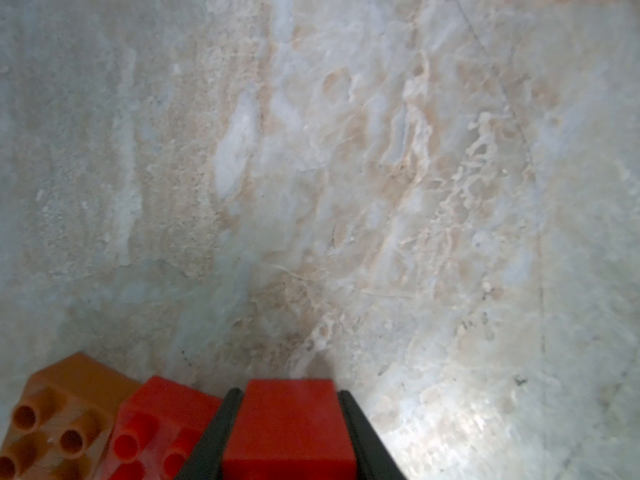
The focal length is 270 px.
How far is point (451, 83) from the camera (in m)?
0.099
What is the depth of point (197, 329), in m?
0.104
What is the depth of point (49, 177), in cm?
10.7
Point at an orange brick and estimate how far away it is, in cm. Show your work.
Pixel: (63, 415)
Endpoints: (17, 404), (102, 450)
Span in pixels = sqrt((102 - 17)**2 + (450 - 404)**2) = 97 px
Actual span ~ 3.0 cm
Depth = focal length * actual span / span in pixels = 270 * 3.0 / 97 = 8.4 cm
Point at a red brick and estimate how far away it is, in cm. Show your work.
Pixel: (289, 428)
Endpoints: (232, 429), (347, 429)
Span in pixels = 347 - 232 = 115 px
Actual span ~ 3.1 cm
Depth = focal length * actual span / span in pixels = 270 * 3.1 / 115 = 7.3 cm
